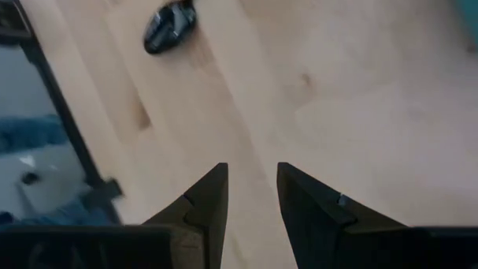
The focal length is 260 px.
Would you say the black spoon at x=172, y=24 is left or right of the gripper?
left
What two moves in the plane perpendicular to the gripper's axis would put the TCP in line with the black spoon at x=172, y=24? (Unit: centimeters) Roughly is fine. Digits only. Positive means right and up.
[-6, 6]
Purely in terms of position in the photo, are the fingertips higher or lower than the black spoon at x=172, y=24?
lower
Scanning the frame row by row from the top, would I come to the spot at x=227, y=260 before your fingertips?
no
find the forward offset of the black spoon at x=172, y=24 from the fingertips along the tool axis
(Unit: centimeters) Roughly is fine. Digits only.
16
